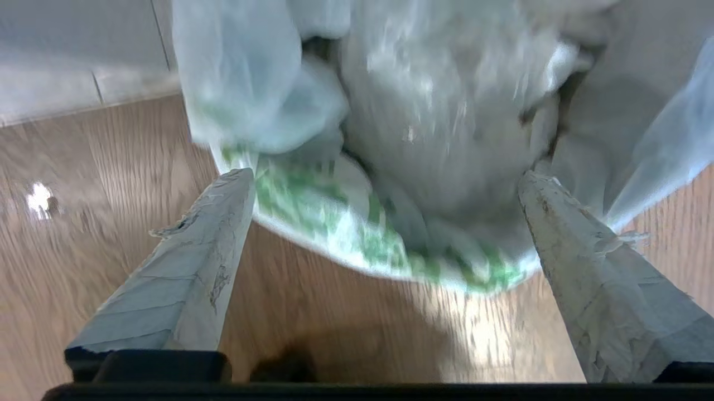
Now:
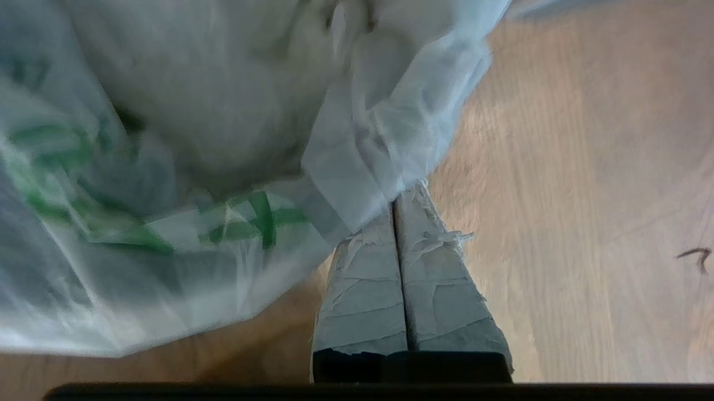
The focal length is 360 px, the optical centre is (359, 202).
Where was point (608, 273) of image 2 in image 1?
out of view
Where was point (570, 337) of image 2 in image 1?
out of view
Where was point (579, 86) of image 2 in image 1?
out of view
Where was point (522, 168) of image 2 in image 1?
[643, 244]
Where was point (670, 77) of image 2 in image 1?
out of view
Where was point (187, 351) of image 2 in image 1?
[290, 314]
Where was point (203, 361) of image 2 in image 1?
[299, 326]
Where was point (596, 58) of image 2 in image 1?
out of view
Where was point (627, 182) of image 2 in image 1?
out of view
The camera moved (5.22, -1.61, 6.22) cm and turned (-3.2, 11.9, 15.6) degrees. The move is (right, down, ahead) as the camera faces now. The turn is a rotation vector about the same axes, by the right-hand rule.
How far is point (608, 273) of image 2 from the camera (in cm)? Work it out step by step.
In image 1: out of view, so can't triangulate
Depth ≈ 54.3 cm
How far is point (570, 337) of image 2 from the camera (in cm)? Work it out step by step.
In image 1: out of view, so can't triangulate
Depth ≈ 56.2 cm
